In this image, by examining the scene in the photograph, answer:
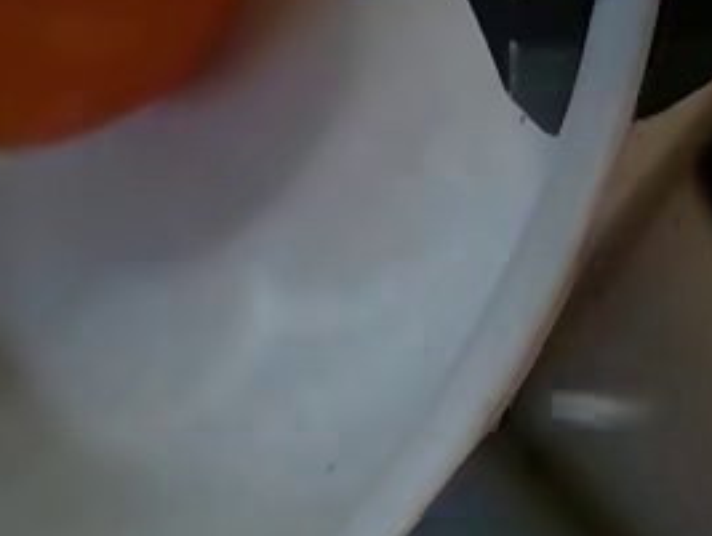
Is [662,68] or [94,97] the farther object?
[94,97]

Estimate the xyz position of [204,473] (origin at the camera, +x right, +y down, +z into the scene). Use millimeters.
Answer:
(-18, 25, 131)

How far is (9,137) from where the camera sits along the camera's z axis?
0.136 meters

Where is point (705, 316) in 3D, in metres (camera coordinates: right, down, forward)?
(0.242, 0.034, 0.710)

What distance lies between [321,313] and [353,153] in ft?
0.065

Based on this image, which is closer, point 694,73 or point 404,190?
point 694,73

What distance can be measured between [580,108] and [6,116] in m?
0.082

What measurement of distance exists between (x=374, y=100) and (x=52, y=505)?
0.065 meters

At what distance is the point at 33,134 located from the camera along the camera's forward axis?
0.447 feet

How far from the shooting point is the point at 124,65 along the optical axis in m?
0.131

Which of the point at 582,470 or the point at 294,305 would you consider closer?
the point at 294,305

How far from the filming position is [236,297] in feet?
0.460

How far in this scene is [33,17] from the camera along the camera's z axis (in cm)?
12.3

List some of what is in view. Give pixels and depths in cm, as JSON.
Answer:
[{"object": "plate", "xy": [60, 486], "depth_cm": 14.2}]

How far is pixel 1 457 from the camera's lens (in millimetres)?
148

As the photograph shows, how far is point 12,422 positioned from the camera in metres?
0.152

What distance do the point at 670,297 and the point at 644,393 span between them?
0.071 m

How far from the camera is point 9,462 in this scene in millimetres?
147
